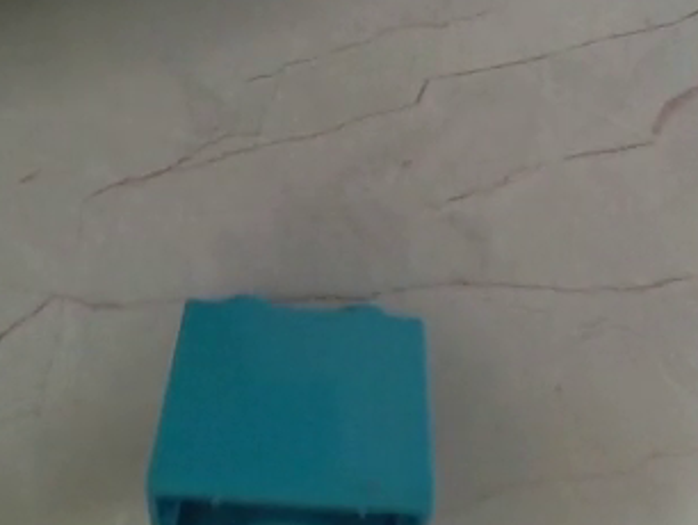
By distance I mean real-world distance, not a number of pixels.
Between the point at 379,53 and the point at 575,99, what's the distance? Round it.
3 centimeters
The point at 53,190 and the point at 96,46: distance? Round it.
2 centimeters
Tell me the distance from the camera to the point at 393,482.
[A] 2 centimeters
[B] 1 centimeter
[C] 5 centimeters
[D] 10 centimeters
[D] 10 centimeters
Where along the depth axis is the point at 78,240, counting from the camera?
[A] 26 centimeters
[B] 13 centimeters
[B] 13 centimeters
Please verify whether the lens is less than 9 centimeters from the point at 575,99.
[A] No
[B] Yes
[A] No
